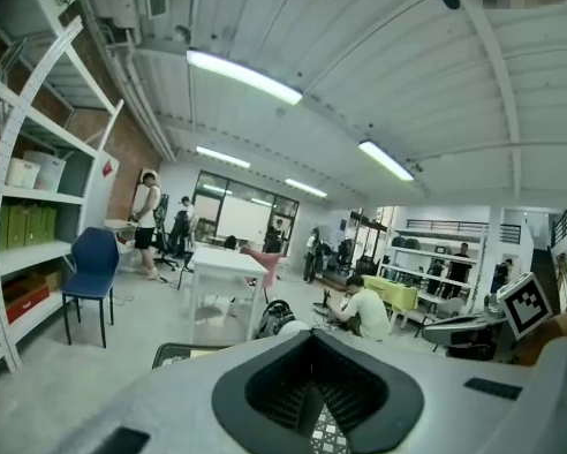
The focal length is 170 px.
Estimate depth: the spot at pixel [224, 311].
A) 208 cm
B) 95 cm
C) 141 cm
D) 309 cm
A
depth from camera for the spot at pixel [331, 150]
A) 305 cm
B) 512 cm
A
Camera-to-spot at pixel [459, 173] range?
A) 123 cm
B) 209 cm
B
